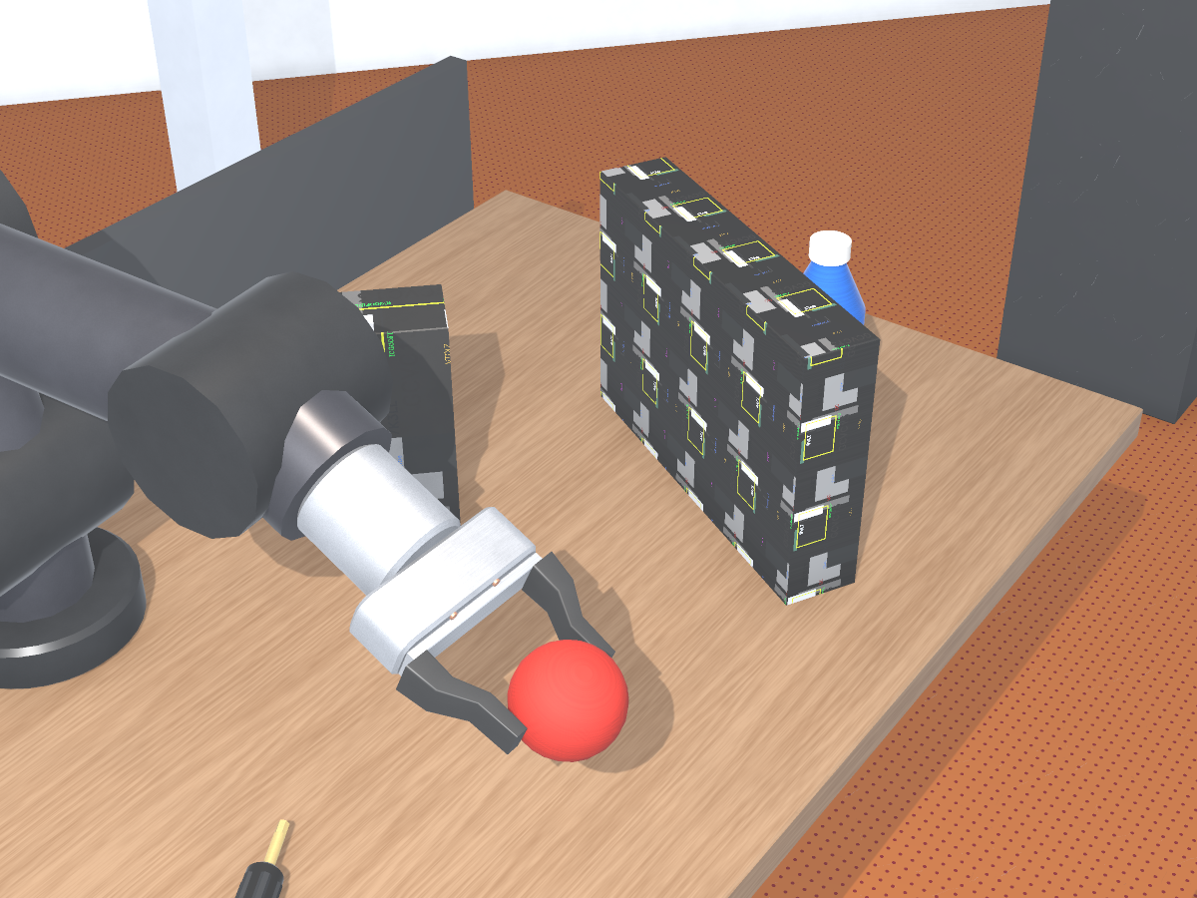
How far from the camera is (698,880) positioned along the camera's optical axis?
40.03 inches

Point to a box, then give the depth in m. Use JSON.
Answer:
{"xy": [736, 376], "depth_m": 1.192}

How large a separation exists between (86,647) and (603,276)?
47.7 cm

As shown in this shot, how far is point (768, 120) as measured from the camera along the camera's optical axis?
360.0 centimetres

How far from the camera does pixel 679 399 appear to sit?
1.29m

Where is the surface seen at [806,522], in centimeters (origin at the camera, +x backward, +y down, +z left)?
(-117.8, 4.9, -14.0)

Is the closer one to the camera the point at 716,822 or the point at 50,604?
the point at 716,822

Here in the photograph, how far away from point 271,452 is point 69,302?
15.9 cm

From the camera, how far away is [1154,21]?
7.914ft

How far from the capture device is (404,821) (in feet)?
3.46

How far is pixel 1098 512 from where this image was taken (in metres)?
2.52

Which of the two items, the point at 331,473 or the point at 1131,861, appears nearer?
the point at 331,473

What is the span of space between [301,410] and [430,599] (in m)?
0.12

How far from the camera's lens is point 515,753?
1.10 m

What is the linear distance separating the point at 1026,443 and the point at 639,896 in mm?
546

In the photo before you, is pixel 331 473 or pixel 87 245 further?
pixel 87 245

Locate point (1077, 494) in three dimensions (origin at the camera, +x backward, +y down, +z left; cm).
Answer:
(-133.8, 3.5, -36.5)

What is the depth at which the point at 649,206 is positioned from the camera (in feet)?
4.15
